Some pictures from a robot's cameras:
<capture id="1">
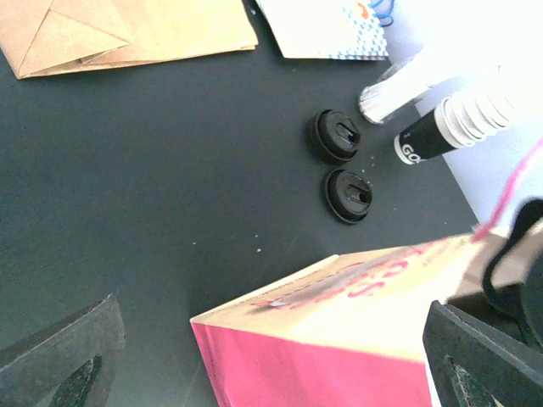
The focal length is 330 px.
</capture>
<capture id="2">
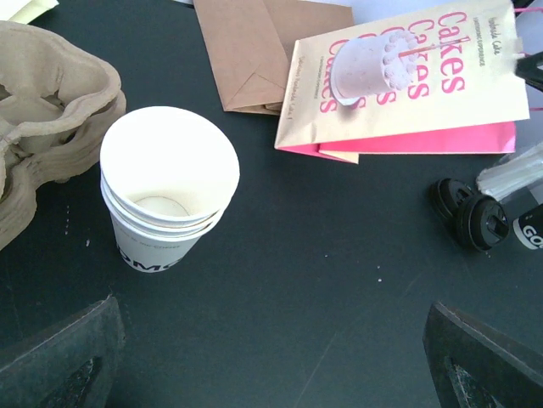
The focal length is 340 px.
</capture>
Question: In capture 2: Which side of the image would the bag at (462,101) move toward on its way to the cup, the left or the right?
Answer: left

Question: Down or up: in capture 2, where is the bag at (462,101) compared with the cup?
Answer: up

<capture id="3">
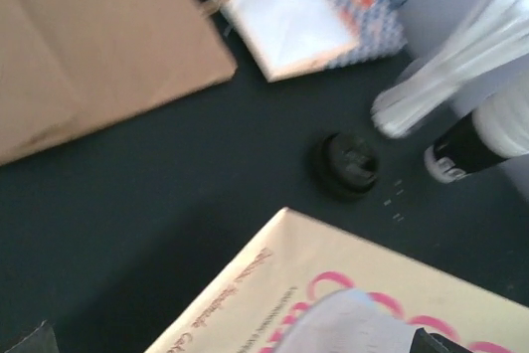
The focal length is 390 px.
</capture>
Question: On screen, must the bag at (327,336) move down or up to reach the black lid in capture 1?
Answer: up

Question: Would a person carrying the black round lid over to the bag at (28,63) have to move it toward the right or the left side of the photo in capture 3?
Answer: left

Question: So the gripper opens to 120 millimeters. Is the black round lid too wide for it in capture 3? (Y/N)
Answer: N.

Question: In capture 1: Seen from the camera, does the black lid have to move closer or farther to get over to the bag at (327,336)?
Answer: closer

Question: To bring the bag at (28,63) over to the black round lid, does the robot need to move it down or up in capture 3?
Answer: down

